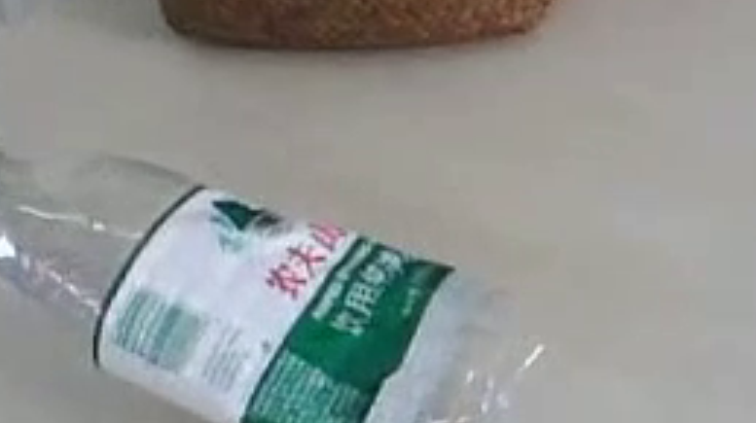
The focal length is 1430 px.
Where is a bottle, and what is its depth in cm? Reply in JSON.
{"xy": [351, 354], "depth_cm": 42.1}
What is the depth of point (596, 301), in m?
0.497
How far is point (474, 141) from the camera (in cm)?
55.9
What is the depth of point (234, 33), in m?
0.597
